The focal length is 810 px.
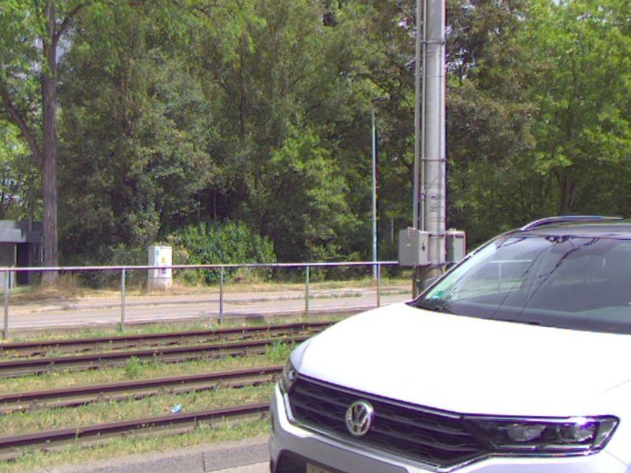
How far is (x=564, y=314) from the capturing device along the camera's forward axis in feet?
13.5

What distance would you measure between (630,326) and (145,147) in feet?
69.7

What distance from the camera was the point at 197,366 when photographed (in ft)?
30.7

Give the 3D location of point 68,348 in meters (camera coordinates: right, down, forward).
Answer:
(-3.23, 1.43, 10.36)

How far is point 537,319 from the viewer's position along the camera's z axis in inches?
165

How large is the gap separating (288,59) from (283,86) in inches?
38.4

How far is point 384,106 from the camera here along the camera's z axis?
3390 centimetres

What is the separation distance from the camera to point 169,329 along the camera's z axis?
12.3 meters

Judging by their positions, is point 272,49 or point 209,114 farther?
point 209,114

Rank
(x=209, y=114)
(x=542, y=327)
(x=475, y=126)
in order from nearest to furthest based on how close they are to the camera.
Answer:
(x=542, y=327) < (x=475, y=126) < (x=209, y=114)

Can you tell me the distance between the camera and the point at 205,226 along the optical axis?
29906mm

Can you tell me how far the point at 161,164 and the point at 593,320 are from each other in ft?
76.8

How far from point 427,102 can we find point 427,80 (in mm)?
309

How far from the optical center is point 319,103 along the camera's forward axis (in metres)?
35.4

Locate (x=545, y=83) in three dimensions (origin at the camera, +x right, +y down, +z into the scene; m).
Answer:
(9.08, -6.06, 36.26)

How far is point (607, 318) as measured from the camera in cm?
411

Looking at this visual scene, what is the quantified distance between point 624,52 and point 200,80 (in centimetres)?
1698

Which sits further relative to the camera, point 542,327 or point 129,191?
point 129,191

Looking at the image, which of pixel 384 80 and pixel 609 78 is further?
pixel 609 78

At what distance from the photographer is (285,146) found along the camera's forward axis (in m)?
28.3

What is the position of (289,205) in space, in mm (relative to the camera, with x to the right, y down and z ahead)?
(-1039, -1063, 29739)

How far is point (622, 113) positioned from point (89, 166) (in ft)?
77.7

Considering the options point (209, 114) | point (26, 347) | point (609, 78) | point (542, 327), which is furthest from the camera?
point (609, 78)
